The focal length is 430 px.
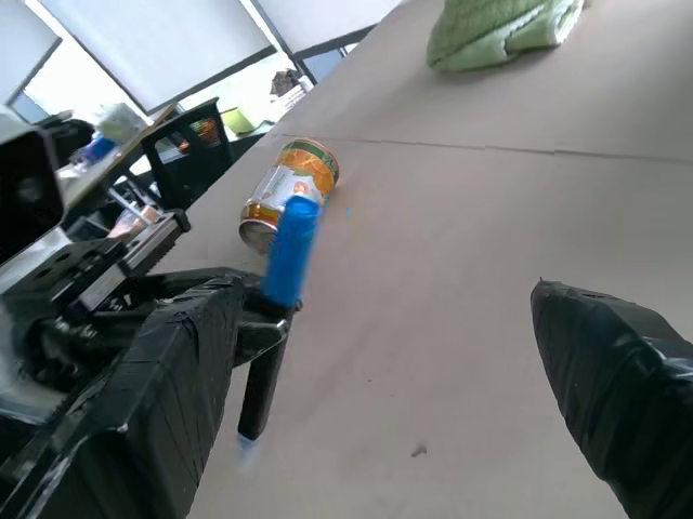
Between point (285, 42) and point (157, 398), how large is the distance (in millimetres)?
1599

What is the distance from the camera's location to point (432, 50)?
1.421ft

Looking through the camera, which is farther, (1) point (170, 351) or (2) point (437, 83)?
(2) point (437, 83)

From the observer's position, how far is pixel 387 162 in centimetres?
39.5

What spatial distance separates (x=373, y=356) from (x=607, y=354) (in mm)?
189

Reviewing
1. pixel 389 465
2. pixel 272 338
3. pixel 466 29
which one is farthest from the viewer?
pixel 466 29

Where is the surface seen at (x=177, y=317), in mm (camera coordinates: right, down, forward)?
(-29, 10, 76)

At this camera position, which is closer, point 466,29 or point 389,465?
point 389,465

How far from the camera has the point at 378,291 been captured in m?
0.287

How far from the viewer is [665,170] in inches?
8.59

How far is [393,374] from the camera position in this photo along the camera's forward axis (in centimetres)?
23.7

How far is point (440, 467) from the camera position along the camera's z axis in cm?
19.1

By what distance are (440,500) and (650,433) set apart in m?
0.143

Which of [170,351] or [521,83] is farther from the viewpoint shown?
[521,83]

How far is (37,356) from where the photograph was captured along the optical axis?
0.498ft

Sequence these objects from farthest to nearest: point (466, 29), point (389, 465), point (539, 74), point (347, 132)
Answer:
point (347, 132) > point (466, 29) > point (539, 74) > point (389, 465)

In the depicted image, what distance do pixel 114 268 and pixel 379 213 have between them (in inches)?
8.82

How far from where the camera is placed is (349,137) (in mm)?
480

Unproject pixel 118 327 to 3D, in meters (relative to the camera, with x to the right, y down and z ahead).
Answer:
(-0.080, 0.024, 0.151)

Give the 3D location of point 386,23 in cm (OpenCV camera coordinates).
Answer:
(6.9, -38.2, 68.3)

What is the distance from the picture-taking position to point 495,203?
274mm

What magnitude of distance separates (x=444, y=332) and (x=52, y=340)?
7.09 inches

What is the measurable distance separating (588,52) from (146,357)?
0.376 meters
